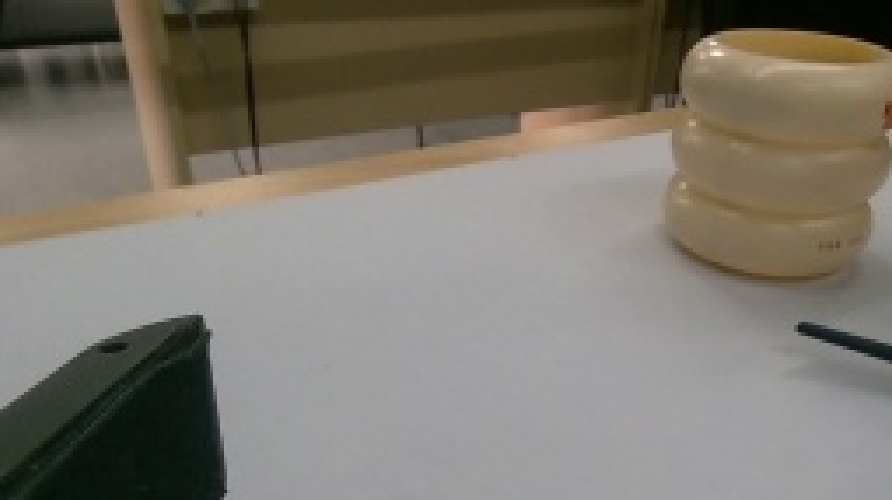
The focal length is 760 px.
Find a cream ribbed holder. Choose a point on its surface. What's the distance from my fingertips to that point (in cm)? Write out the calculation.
Where the fingertips would meet: at (581, 349), depth ~ 11.2 cm
Cream ribbed holder: at (799, 96), depth ~ 31.4 cm
Forward = object depth - fingertip depth = 31.4 - 11.2 = 20.2 cm
Right of the fingertips ~ 10.8 cm
Down from the fingertips ~ -10.2 cm
Straight-line distance = sqrt(forward**2 + right**2 + down**2) = sqrt(20.2**2 + 10.8**2 + (-10.2)**2) = 25.1 cm
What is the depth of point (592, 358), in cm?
30.2
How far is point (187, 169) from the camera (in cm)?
156.7
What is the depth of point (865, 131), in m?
0.32
